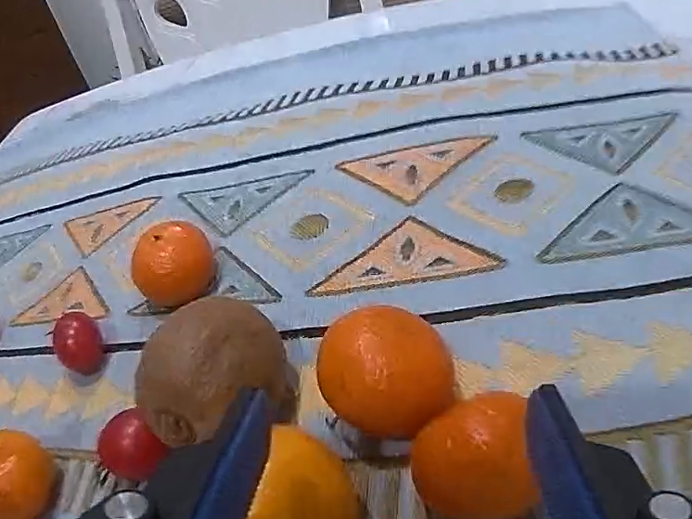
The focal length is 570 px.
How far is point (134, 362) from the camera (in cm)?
24.4
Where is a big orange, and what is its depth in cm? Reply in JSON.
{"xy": [385, 372], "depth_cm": 17.0}
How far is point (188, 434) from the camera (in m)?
0.173
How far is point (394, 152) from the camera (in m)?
0.301
